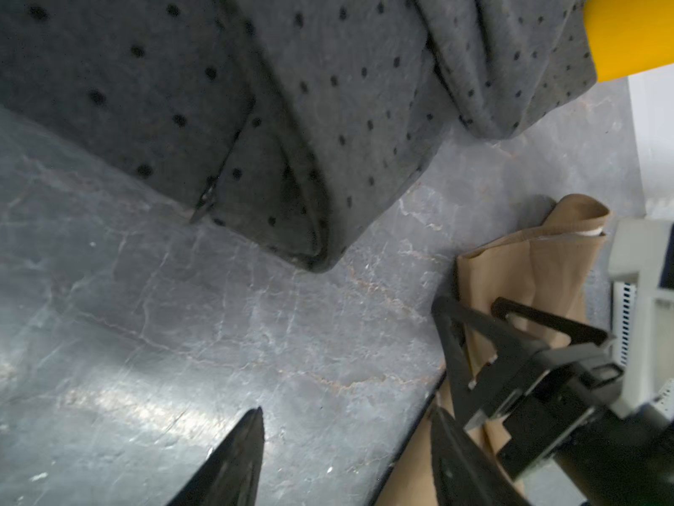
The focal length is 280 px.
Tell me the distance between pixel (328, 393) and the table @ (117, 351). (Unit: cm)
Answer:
11.0
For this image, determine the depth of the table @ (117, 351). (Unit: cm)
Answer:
11.4
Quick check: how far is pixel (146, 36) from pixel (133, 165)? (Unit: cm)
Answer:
4.0
